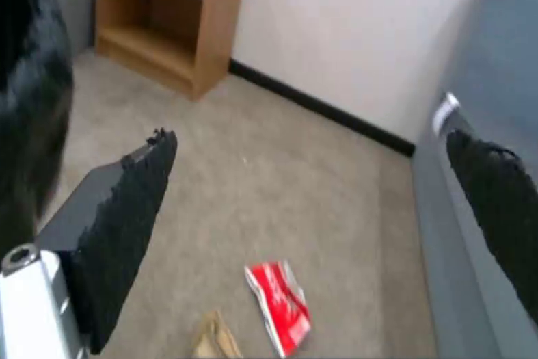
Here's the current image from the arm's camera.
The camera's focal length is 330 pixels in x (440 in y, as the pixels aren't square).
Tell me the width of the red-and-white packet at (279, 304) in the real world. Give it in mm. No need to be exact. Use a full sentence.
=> To fit around the red-and-white packet at (279, 304), the fingers should spread 88 mm.
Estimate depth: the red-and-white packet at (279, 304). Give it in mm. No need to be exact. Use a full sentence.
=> Along the camera's viewing axis, the red-and-white packet at (279, 304) is 645 mm out.
